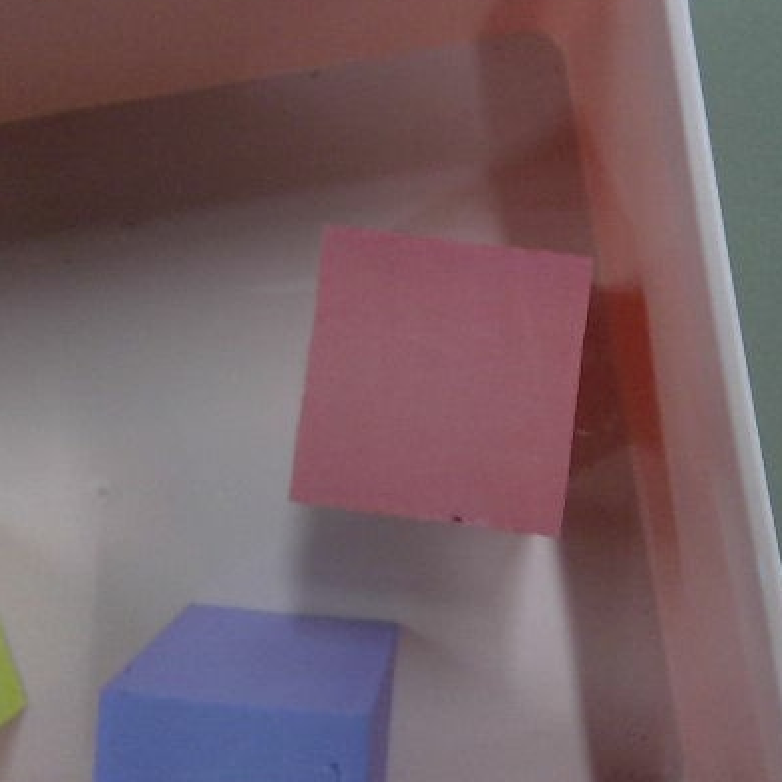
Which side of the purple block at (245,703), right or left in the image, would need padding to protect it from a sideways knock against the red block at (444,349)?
right
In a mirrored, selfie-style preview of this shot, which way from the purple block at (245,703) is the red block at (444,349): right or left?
left
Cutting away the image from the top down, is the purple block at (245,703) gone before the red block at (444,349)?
no
